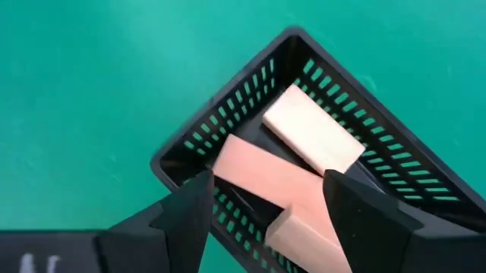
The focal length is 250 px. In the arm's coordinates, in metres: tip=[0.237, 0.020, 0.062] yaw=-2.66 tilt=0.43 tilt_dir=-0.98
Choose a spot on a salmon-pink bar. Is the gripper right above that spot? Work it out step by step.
Salmon-pink bar: at (262, 176)
Where the gripper would land: (263, 172)
Offset right in the picture ≈ 0.000 m
Offset up in the picture ≈ -0.002 m
Picture right, in the arm's axes = (cos(yaw), sin(yaw)) = (cos(-2.66), sin(-2.66)) = (-0.886, -0.463)
Picture up, in the arm's axes = (-sin(yaw), cos(yaw)) = (0.463, -0.886)
Move = offset right × picture right + offset up × picture up = 0.000 × (-0.886, -0.463) + (-0.002) × (0.463, -0.886) = (-0.001, 0.002) m
Target = tip + move = (0.237, 0.020) + (-0.001, 0.002) = (0.236, 0.022) m
Distance to move = √((-0.001)² + 0.002²) = 0.002 m
Lined up (within 0.02 m)? 0.002 < 0.02, so yes
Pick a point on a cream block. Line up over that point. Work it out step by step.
Cream block: at (311, 136)
Where the gripper would land: (263, 172)
Offset right in the picture ≈ 0.030 m
Offset up in the picture ≈ 0.023 m
Picture right, in the arm's axes = (cos(yaw), sin(yaw)) = (cos(-2.66), sin(-2.66)) = (-0.886, -0.463)
Picture up, in the arm's axes = (-sin(yaw), cos(yaw)) = (0.463, -0.886)
Move = offset right × picture right + offset up × picture up = 0.030 × (-0.886, -0.463) + 0.023 × (0.463, -0.886) = (-0.016, -0.034) m
Target = tip + move = (0.237, 0.020) + (-0.016, -0.034) = (0.221, -0.014) m
Distance to move = √((-0.016)² + (-0.034)²) = 0.038 m
Lined up already (within 0.02 m)? 0.038 ≥ 0.02, so no
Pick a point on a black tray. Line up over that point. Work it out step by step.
Black tray: at (395, 174)
Where the gripper would land: (263, 172)
Offset right in the picture ≈ 0.085 m
Offset up in the picture ≈ -0.001 m
Picture right, in the arm's axes = (cos(yaw), sin(yaw)) = (cos(-2.66), sin(-2.66)) = (-0.886, -0.463)
Picture up, in the arm's axes = (-sin(yaw), cos(yaw)) = (0.463, -0.886)
Move = offset right × picture right + offset up × picture up = 0.085 × (-0.886, -0.463) + (-0.001) × (0.463, -0.886) = (-0.076, -0.038) m
Target = tip + move = (0.237, 0.020) + (-0.076, -0.038) = (0.161, -0.018) m
Distance to move = √((-0.076)² + (-0.038)²) = 0.085 m
Lined up already (within 0.02 m)? 0.085 ≥ 0.02, so no
